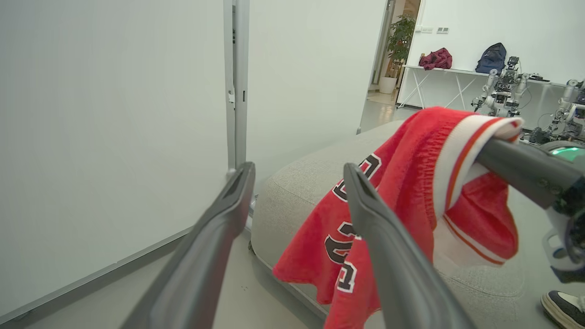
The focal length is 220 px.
Camera-to-white tabletop at x=459, y=71 range? (in centimetres) Format: JSON
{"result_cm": 312.6}
Camera-to-dark blue backpack at x=492, y=58 range? (in centimetres) Format: JSON
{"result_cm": 288.3}
Camera-to-point at x=204, y=149 range? (in centimetres) Format: JSON
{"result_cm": 67.4}
Camera-to-point at x=461, y=135 range? (in centimetres) Format: JSON
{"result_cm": 12.5}
